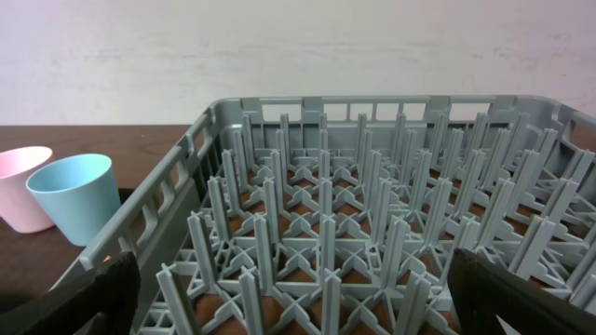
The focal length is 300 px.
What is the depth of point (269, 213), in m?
0.294
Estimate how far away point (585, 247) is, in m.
0.285
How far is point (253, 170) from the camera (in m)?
0.455
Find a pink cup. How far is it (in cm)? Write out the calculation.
Position in the image: (23, 214)
Edge pixels: (26, 147), (27, 232)
Span in pixels = sqrt((27 - 26)^2 + (232 - 147)^2) = 85 px
Real span: about 10.0 cm
Distance = focal length * real span / span in pixels = 300 * 10.0 / 85 = 35.3 cm
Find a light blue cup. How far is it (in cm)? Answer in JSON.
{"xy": [73, 177], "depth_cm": 33.8}
